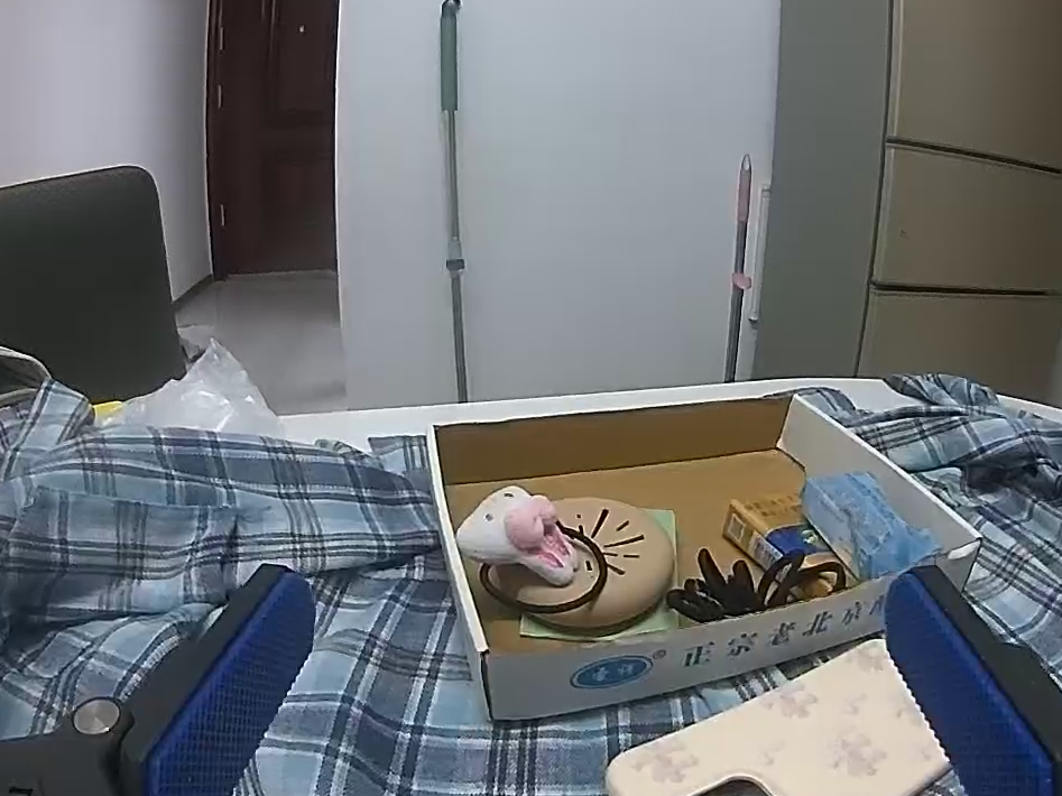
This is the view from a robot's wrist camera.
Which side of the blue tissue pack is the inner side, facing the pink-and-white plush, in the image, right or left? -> left
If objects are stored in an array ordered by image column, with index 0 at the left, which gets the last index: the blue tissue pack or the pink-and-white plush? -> the blue tissue pack
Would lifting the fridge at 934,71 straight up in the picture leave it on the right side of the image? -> yes
